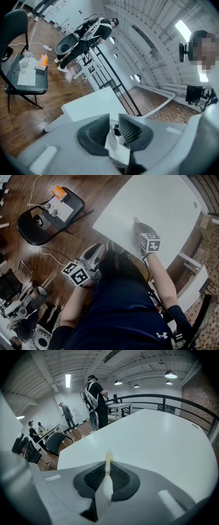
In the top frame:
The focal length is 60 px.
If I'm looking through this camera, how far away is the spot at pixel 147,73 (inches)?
The spot at pixel 147,73 sits about 110.2 inches away.
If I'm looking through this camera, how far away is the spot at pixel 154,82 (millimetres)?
It's about 2774 millimetres away.
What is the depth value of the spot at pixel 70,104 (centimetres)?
I'd say 16.9 centimetres.
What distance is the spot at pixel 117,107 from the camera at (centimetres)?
I'd say 64.2 centimetres.
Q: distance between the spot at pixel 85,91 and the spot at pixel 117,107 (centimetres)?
I'd say 109.1 centimetres.
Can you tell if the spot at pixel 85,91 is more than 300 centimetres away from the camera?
Nope
